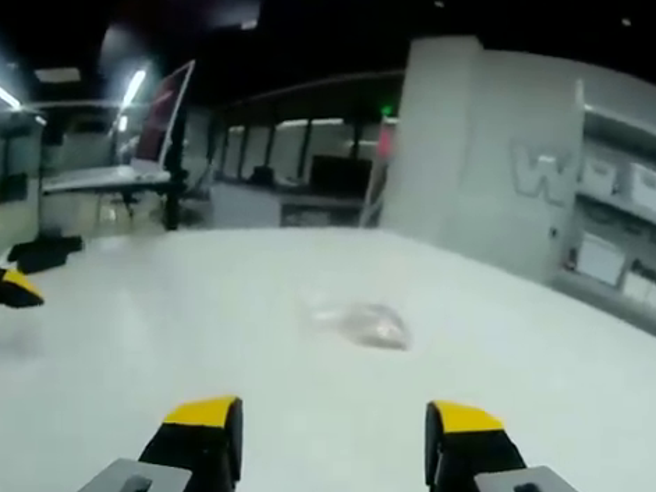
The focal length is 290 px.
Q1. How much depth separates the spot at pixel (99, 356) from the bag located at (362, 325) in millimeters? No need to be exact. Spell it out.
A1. One hundred fifty-six millimetres

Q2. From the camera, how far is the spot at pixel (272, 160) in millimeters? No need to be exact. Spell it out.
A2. Four thousand five hundred fifty-eight millimetres

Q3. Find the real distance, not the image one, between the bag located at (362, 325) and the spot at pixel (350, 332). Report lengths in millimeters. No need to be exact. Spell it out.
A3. Twenty-three millimetres

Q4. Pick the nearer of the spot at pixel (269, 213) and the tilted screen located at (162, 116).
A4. The tilted screen located at (162, 116)

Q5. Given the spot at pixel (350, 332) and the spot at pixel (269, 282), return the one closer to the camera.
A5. The spot at pixel (350, 332)

